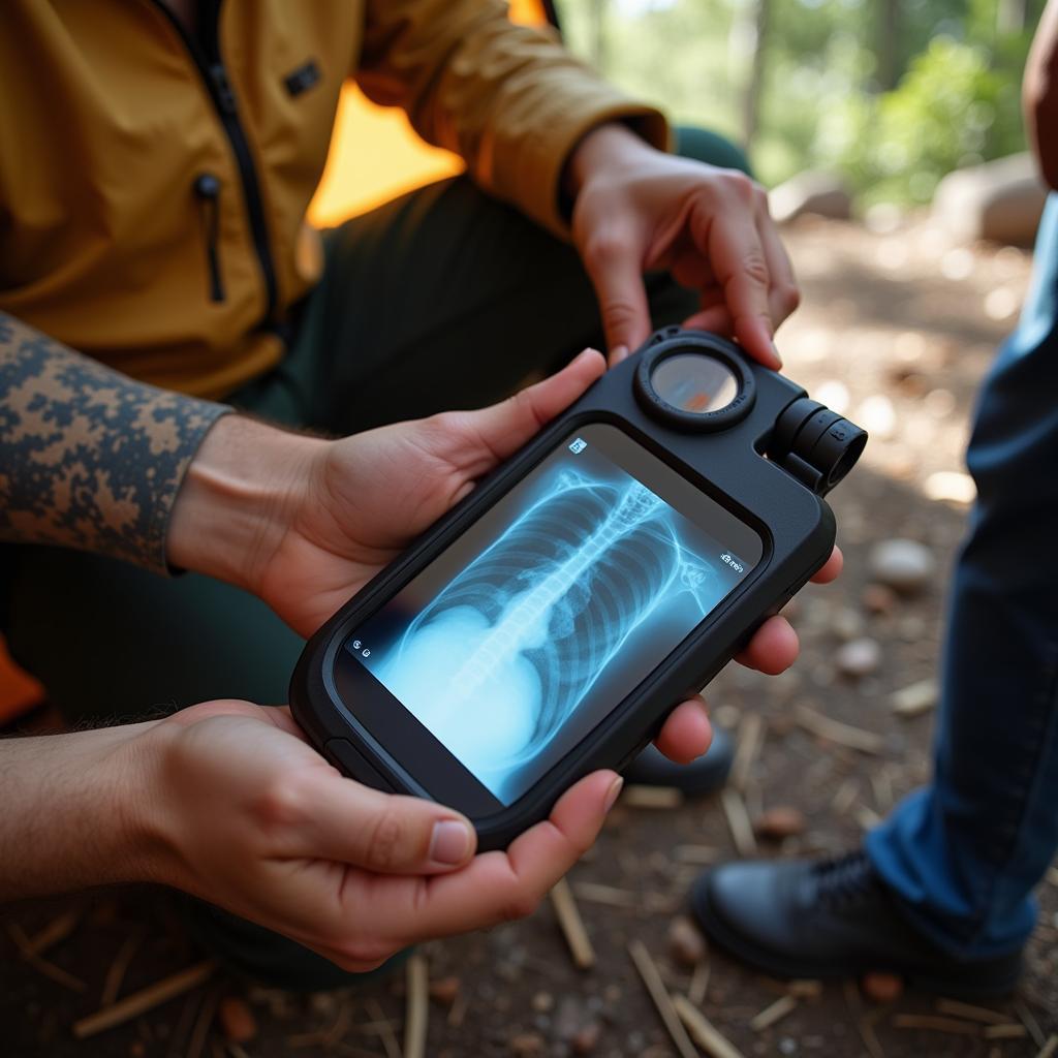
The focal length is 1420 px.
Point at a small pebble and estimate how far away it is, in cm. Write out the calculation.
Location: (901, 565)
Endpoints: (868, 558), (934, 571)
Size in pixels = √((934 - 868)² + (571 - 558)²) = 67 px
Physical size ≈ 5.2 cm
Depth = focal length × physical size / size in pixels = 1420 × 5.2 / 67 = 110.2 cm
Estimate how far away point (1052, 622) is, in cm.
70.6
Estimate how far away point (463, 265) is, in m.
0.863
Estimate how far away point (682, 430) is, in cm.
68.3
